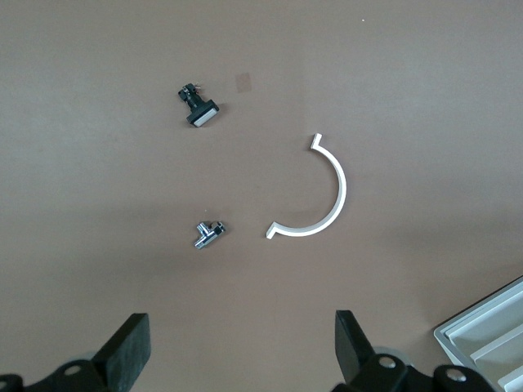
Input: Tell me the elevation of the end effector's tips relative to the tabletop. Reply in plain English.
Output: I'd estimate 39.4 cm.
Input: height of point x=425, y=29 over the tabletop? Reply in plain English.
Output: Its height is 0.0 cm.
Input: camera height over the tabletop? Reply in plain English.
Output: The camera is at 54.6 cm.
